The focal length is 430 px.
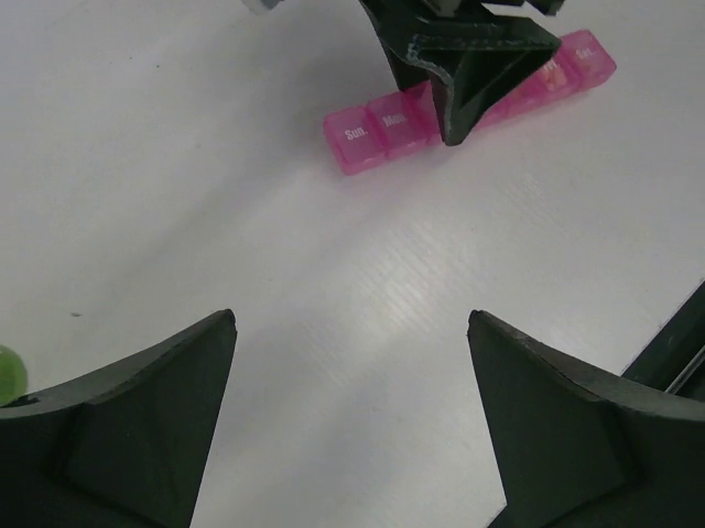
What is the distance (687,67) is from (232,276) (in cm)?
36.1

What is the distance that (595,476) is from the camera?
0.071 metres

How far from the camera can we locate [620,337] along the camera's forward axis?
0.927ft

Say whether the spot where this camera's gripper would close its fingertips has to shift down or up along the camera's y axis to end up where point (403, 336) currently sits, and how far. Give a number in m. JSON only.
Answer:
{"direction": "down", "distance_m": 0.022}

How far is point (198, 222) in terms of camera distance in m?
0.284

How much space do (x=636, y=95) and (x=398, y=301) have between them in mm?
232

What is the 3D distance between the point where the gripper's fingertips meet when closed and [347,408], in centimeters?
13.7

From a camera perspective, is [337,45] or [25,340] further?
[337,45]

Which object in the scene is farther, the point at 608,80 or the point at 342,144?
the point at 608,80

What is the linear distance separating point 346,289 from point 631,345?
19.3 cm

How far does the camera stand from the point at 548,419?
8.9 centimetres

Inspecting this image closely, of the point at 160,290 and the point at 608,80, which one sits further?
the point at 608,80

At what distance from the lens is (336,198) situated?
290mm

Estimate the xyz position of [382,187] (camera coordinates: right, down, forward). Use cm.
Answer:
(2.4, -5.8, 29.2)

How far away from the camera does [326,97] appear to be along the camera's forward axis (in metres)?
0.302

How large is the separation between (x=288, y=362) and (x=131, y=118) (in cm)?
19.5

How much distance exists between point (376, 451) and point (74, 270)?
223 millimetres

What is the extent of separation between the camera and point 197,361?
0.118 metres

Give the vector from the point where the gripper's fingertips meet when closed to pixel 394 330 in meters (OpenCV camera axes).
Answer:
(0.032, 0.019, 0.128)

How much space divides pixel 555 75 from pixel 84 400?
30.9 cm

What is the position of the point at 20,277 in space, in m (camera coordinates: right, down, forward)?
(-0.207, 0.002, 0.275)

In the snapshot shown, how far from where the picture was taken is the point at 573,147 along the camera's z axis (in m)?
0.299

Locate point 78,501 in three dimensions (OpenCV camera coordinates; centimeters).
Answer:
(-4.3, 3.7, 7.0)

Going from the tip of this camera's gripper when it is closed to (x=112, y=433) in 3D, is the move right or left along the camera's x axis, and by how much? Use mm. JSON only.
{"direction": "left", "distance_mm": 40}

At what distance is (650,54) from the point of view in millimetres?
312
